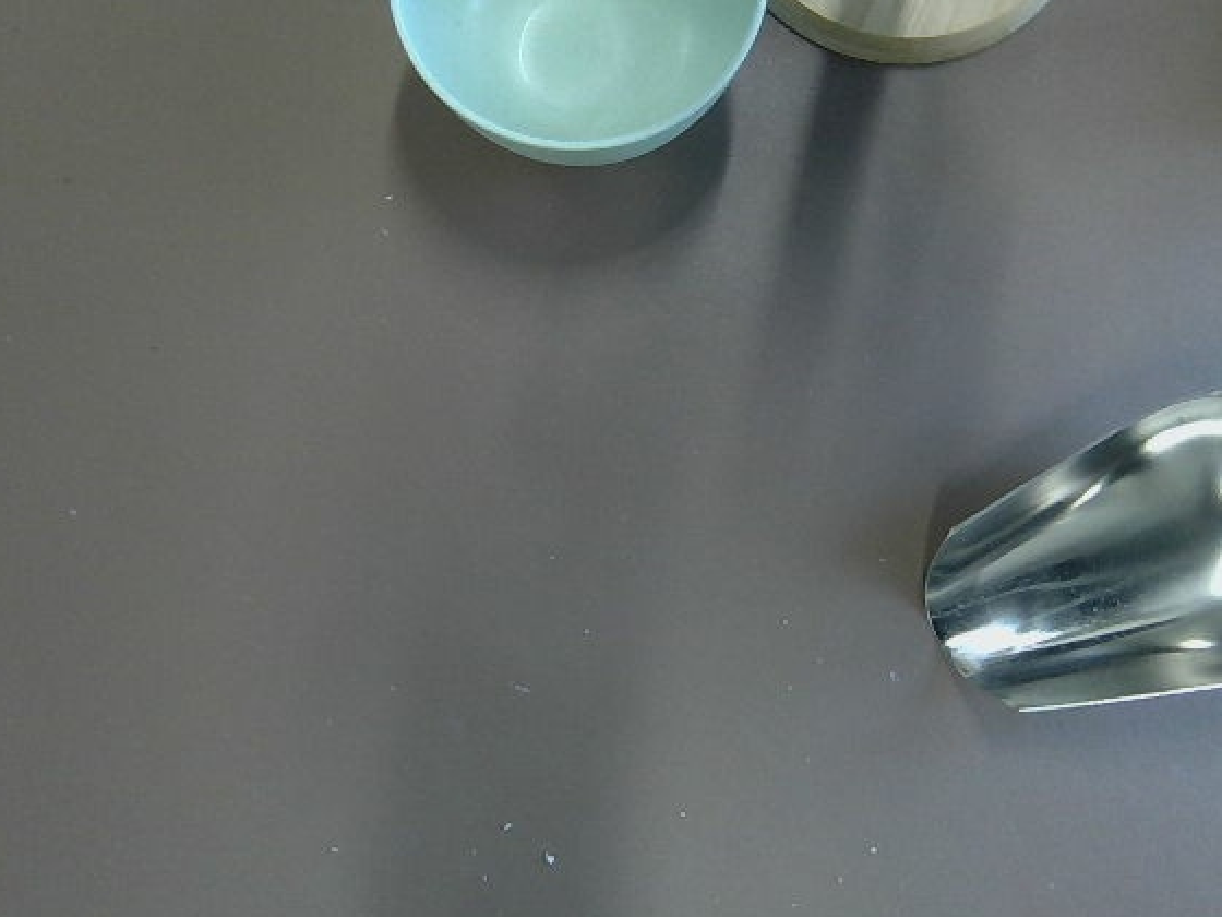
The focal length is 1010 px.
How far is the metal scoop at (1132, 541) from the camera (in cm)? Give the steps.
True size ~ 9.4 cm
Edges: (1117, 431), (1154, 695)
Apparent size = sqrt((1154 - 1117)**2 + (695 - 431)**2) = 267 px
Depth = focal length * true size / apparent size = 1010 * 9.4 / 267 = 35.6 cm
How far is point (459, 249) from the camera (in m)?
0.402
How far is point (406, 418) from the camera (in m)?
0.393
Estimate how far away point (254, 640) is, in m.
0.383
